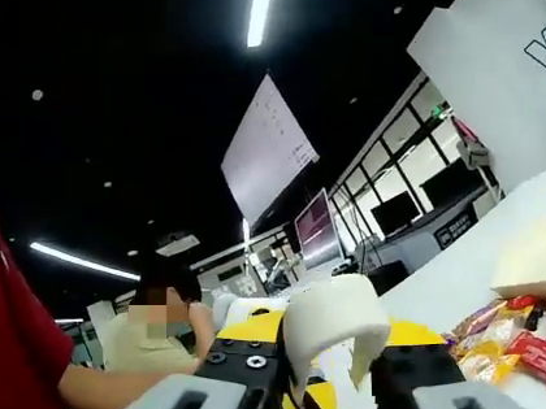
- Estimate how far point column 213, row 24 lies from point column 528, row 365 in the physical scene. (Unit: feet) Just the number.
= 7.7
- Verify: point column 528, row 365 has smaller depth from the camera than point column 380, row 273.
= yes
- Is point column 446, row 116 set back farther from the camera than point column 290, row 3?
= yes
